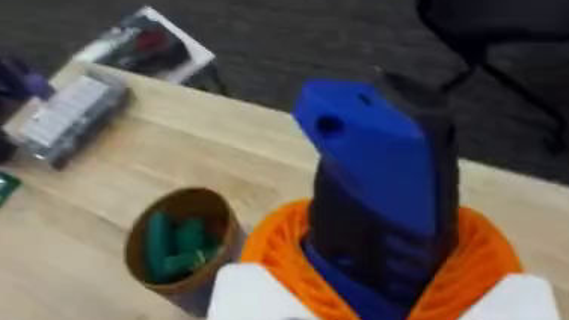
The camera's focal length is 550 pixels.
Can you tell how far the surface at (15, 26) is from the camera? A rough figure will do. 359 cm or so.
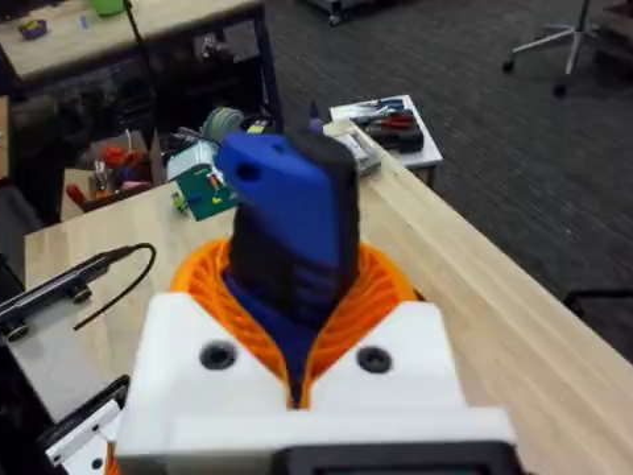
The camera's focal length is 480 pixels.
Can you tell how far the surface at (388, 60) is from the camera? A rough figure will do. 344 cm or so.
